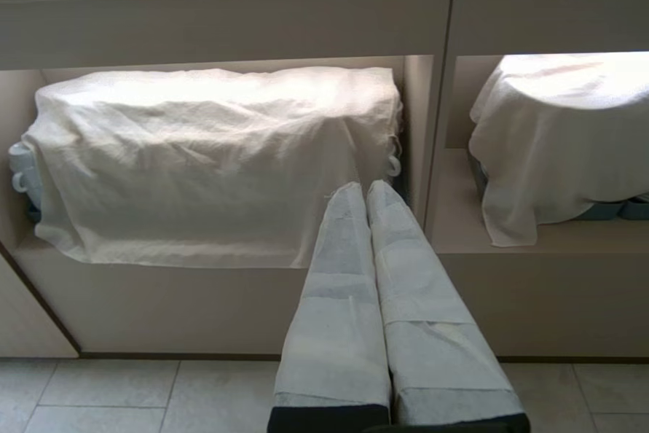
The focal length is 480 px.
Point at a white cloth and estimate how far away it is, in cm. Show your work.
Pixel: (196, 160)
Edge pixels: (40, 173), (388, 165)
Span in pixels = sqrt((388 - 40)**2 + (173 - 165)**2) = 348 px
Physical span ~ 67.5 cm
Depth = focal length * physical span / span in pixels = 480 * 67.5 / 348 = 93.1 cm
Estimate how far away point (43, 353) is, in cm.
118.6
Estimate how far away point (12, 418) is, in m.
1.128
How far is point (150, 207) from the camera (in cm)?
93.8
